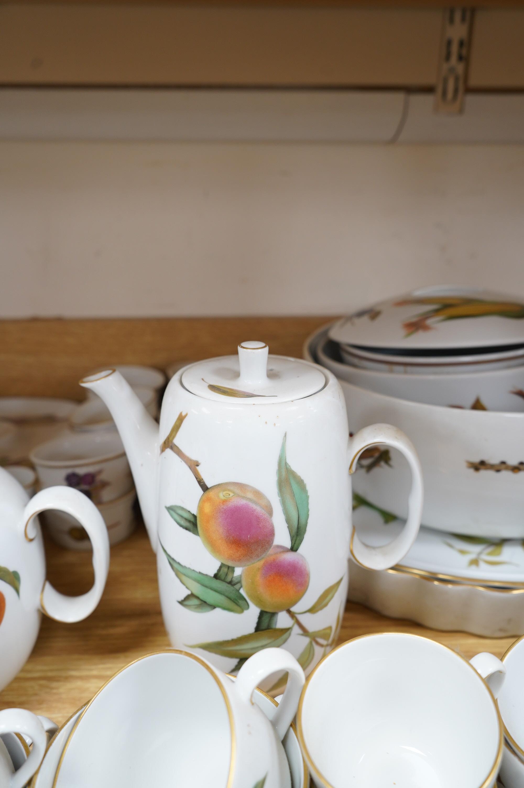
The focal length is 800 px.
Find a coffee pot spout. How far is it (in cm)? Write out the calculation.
Pixel: (132, 439)
Edges: (110, 370), (156, 549)
Apparent size = sqrt((156 - 110)^2 + (549 - 370)^2) = 185 px
Real size ≈ 11.5 cm
Depth = focal length * real size / apparent size = 800 * 11.5 / 185 = 49.7 cm
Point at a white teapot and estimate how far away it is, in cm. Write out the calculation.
Pixel: (253, 500)
Edges: (217, 359), (305, 668)
Apparent size = sqrt((305 - 217)^2 + (668 - 359)^2) = 321 px
Real size ≈ 18.3 cm
Depth = focal length * real size / apparent size = 800 * 18.3 / 321 = 45.6 cm
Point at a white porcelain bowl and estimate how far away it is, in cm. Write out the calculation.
Pixel: (85, 464)
Edges: (31, 454), (130, 474)
Apparent size = sqrt((130 - 31)^2 + (474 - 454)^2) = 101 px
Real size ≈ 7.6 cm
Depth = focal length * real size / apparent size = 800 * 7.6 / 101 = 60.2 cm
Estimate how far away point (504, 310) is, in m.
0.575
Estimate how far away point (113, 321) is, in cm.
74.9
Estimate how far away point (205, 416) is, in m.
0.439
